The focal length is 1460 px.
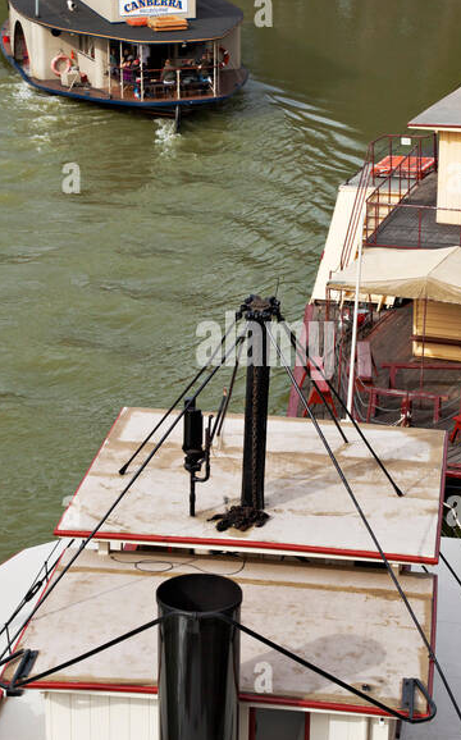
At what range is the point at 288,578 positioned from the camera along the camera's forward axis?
1249 centimetres

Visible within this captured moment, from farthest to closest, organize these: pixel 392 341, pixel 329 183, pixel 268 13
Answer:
1. pixel 268 13
2. pixel 329 183
3. pixel 392 341

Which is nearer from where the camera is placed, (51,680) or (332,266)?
(51,680)

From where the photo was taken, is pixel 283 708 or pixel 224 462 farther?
pixel 224 462

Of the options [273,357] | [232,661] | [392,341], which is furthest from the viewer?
[392,341]

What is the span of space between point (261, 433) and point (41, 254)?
2352cm

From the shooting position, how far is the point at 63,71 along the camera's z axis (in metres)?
47.1

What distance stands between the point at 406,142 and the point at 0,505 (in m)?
12.9

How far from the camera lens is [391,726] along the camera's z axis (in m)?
11.4

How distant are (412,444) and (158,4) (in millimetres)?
33600

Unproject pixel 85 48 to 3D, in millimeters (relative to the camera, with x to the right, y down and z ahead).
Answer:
(-4625, -10255, 46984)

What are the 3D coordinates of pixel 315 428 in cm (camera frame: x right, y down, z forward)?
(83, 57, 1426)

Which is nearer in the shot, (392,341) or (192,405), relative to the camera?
(192,405)

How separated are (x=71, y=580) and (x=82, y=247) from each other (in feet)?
78.7

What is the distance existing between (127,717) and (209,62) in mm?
37134

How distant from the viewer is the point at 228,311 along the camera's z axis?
32004mm

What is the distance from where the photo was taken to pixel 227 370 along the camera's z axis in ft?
96.5

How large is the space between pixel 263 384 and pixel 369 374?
498 inches

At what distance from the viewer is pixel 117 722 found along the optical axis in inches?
455

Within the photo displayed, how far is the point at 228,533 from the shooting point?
12.6 m

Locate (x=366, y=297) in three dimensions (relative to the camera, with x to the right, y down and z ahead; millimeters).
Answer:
(2397, -1268, 25661)

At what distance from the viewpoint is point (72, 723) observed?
1165 cm

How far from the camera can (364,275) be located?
2441 cm
